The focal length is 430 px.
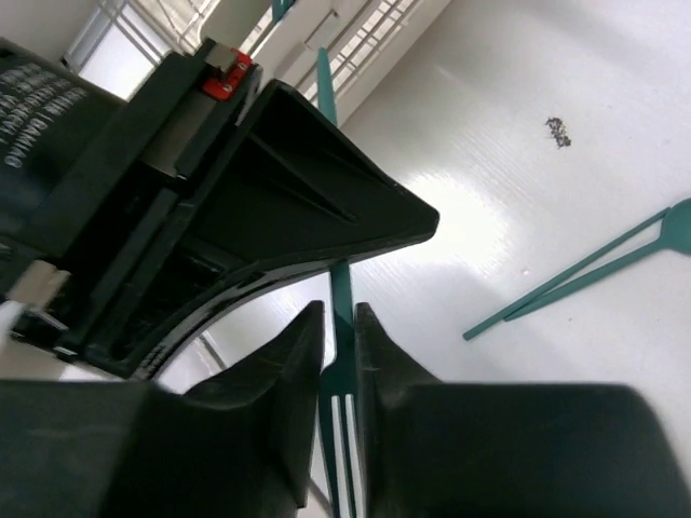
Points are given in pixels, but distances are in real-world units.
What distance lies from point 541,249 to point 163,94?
12.65 inches

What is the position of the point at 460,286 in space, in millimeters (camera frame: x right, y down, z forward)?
(93, 27, 375)

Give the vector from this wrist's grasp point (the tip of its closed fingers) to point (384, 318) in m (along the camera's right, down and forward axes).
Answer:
(0.034, 0.040, 0.248)

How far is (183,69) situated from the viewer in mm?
116

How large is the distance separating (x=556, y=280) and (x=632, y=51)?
7.83 inches

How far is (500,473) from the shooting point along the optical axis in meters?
0.029

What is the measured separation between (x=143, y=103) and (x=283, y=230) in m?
0.052

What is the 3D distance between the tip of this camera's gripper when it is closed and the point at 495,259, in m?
0.253

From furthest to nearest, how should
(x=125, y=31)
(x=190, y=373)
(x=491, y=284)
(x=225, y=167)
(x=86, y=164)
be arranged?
(x=125, y=31) > (x=190, y=373) > (x=491, y=284) > (x=225, y=167) > (x=86, y=164)

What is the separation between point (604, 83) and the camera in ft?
1.149

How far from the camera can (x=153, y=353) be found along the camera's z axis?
11.0 centimetres

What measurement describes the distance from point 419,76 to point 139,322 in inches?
14.83

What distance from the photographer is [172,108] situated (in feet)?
0.367

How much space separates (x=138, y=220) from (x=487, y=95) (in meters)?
0.353

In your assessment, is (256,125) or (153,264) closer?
(153,264)

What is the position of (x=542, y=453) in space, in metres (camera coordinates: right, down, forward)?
(0.013, 0.014, 0.030)

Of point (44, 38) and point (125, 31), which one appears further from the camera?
point (44, 38)

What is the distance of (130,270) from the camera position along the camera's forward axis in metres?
0.104

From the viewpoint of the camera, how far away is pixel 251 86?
130 mm

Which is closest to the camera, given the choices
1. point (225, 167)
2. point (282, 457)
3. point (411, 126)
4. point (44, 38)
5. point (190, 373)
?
point (282, 457)

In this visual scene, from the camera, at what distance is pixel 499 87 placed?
1.248 feet

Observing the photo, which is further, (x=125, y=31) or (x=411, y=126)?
(x=125, y=31)

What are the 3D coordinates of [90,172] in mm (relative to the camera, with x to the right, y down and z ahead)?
(-63, -20, 99)

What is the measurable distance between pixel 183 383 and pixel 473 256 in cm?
33.8

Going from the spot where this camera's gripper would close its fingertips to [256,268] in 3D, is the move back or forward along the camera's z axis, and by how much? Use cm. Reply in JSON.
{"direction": "back", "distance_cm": 2.7}

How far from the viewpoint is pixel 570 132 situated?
356mm

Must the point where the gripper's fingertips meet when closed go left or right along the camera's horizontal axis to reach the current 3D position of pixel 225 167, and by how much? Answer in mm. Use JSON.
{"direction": "left", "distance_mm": 32}
